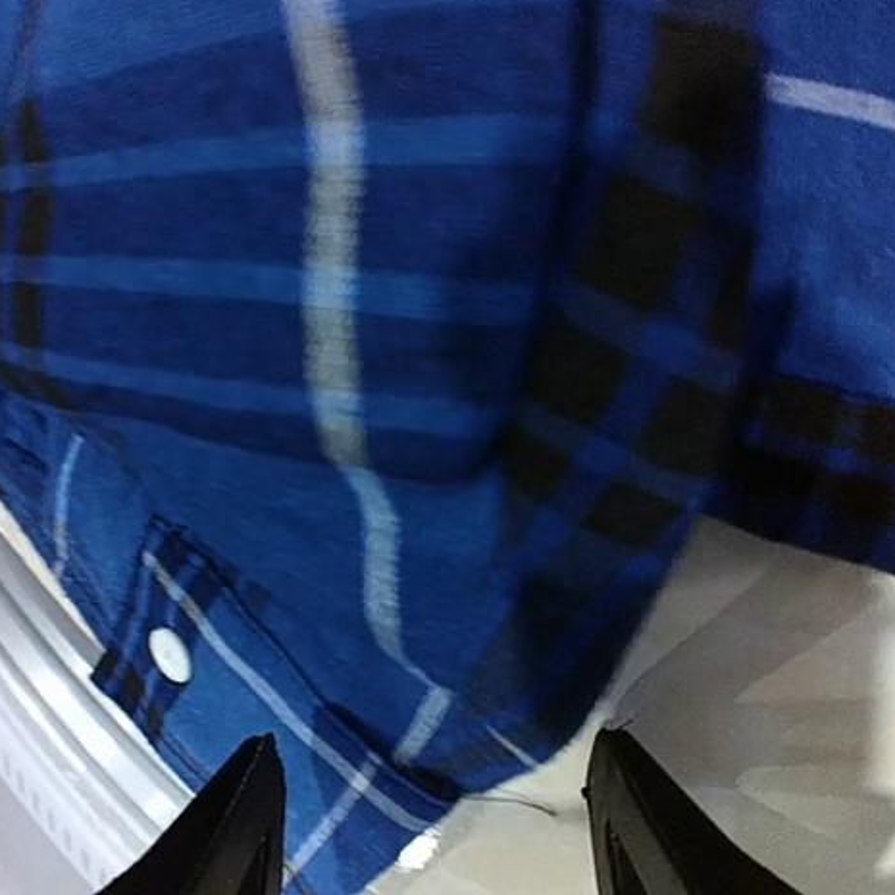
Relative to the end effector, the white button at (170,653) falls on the left.
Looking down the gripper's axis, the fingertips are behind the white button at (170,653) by 1.3 in.
